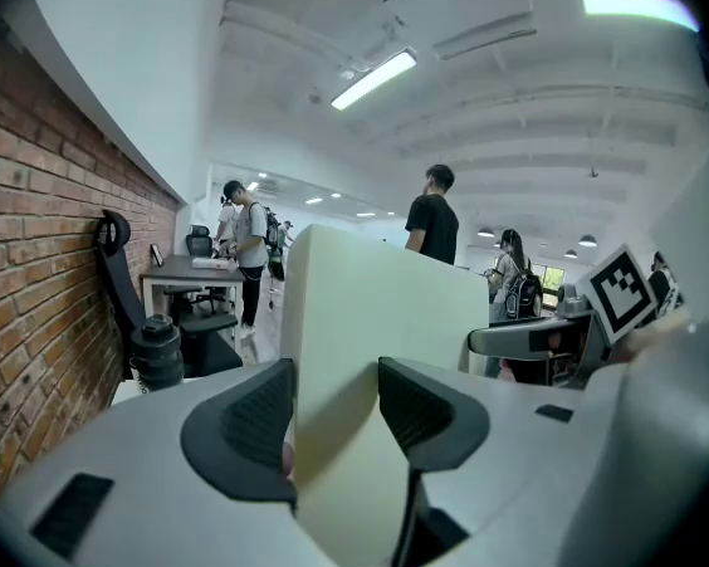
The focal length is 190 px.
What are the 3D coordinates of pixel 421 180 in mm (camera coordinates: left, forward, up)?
(-1983, 4939, 2920)

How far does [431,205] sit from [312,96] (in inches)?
84.20

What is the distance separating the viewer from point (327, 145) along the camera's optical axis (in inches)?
117.24

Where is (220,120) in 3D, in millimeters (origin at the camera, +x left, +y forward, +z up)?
(1875, 1778, 2345)

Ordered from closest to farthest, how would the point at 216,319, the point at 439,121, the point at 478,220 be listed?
the point at 216,319 < the point at 439,121 < the point at 478,220

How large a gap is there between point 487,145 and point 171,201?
539.5cm

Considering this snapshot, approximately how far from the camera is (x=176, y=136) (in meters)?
0.801

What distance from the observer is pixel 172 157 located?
0.868 meters

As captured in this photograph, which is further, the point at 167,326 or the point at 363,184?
the point at 363,184

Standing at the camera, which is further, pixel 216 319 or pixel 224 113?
pixel 224 113

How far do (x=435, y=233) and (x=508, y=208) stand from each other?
631.8 cm

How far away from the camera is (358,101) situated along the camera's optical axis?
2.288 metres

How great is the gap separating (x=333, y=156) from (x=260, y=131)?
140.6cm

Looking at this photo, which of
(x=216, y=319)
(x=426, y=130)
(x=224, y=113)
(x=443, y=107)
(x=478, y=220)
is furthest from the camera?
(x=478, y=220)

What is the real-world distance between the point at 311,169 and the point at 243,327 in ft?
9.182

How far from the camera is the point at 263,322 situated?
2.353 metres

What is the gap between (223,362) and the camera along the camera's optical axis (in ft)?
2.723

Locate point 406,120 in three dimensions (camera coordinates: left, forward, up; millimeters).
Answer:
(-992, 2668, 2847)

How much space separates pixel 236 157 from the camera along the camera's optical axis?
2.165 metres

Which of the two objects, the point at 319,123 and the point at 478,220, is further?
the point at 478,220

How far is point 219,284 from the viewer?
1.247m

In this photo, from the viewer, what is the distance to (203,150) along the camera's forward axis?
178.4 cm

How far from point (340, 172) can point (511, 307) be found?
3.449 m
